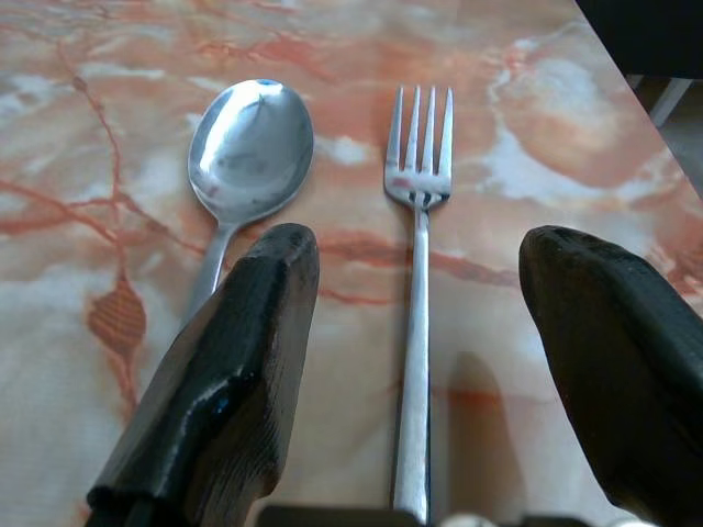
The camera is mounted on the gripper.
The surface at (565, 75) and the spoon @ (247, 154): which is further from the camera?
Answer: The surface at (565, 75)
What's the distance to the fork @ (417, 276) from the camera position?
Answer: Roughly 0.131 m
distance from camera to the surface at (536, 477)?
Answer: Roughly 0.100 m
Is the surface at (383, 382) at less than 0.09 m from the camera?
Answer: No
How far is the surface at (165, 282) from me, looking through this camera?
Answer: Roughly 0.129 m
